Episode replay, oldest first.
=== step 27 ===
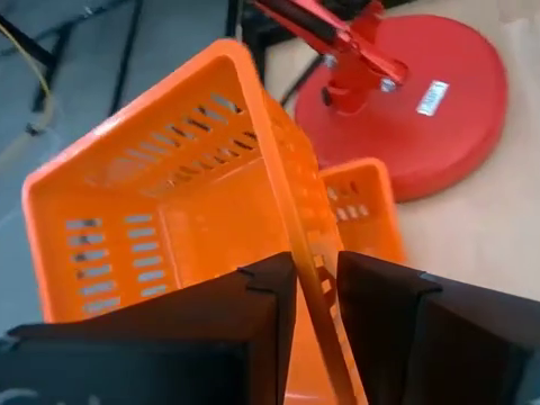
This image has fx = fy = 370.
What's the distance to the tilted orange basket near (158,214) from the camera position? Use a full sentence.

As far as I can tell, the tilted orange basket near (158,214) is 18.5 cm from the camera.

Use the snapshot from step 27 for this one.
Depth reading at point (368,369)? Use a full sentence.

The distance from the camera to point (368,369) is 7.8 cm.

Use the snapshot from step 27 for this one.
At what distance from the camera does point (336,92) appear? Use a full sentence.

From where the picture was taken, point (336,92) is about 20.1 cm away.

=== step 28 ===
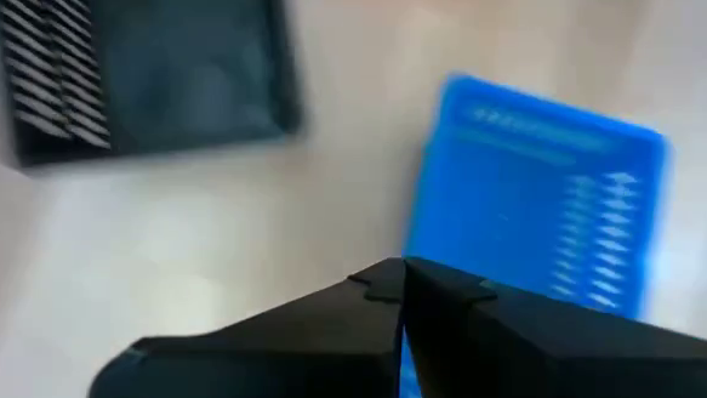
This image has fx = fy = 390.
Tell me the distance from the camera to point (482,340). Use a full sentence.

In camera coordinates, point (482,340) has a depth of 5.5 cm.

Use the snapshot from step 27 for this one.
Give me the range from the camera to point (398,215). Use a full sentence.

The depth of point (398,215) is 21.4 cm.

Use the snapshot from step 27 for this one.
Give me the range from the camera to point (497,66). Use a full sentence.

From the lens, point (497,66) is about 20.0 cm away.

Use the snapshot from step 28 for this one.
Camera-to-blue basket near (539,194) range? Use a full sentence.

In camera coordinates, the blue basket near (539,194) has a depth of 23.5 cm.

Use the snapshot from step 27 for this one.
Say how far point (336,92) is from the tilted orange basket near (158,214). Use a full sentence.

Measured in 3D, the distance from point (336,92) to the tilted orange basket near (158,214) is 11.6 cm.

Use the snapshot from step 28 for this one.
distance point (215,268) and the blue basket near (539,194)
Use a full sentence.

The straight-line distance between point (215,268) and the blue basket near (539,194) is 19.3 cm.

